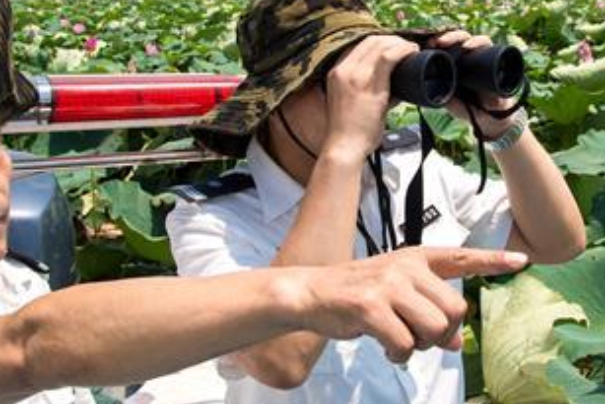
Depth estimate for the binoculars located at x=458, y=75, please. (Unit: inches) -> 51.4 in.
